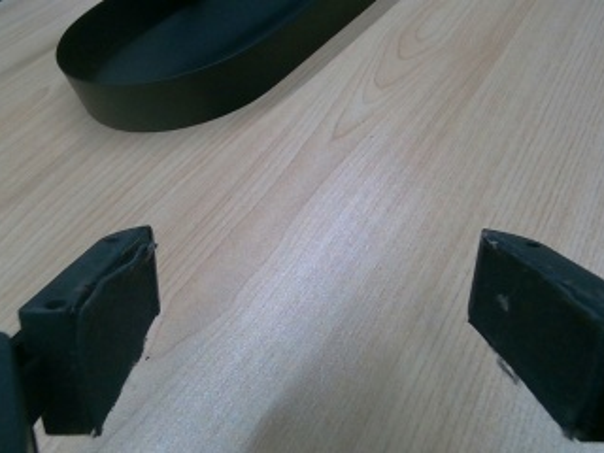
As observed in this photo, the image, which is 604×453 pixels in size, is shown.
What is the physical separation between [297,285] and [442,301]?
0.05 metres

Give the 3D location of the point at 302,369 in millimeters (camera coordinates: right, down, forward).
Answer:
(0, 46, 134)

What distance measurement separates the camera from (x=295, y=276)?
0.512 ft

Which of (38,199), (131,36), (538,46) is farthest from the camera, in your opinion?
(131,36)

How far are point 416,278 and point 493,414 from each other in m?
0.05

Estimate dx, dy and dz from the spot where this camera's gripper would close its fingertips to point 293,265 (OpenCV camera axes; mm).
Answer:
(-5, 7, 46)

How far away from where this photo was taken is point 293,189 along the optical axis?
18.4cm

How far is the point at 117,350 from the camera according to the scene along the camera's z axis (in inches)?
3.00

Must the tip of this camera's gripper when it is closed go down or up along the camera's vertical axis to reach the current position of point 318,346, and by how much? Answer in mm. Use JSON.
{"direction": "down", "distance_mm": 33}

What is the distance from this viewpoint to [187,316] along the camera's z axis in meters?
0.15

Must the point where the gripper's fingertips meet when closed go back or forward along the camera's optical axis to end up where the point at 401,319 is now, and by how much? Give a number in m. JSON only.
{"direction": "forward", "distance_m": 0.027}

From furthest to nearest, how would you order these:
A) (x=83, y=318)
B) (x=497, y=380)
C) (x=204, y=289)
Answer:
1. (x=204, y=289)
2. (x=497, y=380)
3. (x=83, y=318)

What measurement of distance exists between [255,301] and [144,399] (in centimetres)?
5.0

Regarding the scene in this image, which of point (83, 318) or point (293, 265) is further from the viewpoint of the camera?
point (293, 265)

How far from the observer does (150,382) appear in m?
0.14

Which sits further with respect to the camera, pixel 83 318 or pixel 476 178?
pixel 476 178

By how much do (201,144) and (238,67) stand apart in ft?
0.15

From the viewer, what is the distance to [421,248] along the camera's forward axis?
6.19 inches

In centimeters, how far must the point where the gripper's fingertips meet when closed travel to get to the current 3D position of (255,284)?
4.9

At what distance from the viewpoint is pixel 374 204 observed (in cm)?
17.3

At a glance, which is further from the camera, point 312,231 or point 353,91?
point 353,91

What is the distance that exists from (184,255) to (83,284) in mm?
101

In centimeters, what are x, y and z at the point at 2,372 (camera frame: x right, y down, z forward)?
(-4.1, 2.0, 5.3)

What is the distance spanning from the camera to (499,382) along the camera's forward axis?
0.12 m

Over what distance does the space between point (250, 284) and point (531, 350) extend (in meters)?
0.10

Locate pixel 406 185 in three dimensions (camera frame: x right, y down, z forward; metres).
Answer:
(0.044, -0.017, 0.177)

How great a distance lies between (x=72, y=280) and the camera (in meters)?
0.07
